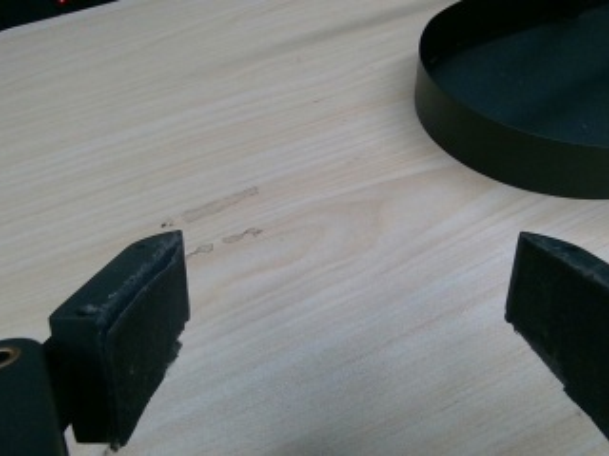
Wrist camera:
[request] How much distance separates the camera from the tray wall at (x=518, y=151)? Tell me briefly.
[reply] Depth: 18.4 centimetres.
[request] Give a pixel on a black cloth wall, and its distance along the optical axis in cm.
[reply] This image doesn't seem to have a black cloth wall in it.
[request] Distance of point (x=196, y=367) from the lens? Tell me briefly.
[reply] 16.2 centimetres or so.
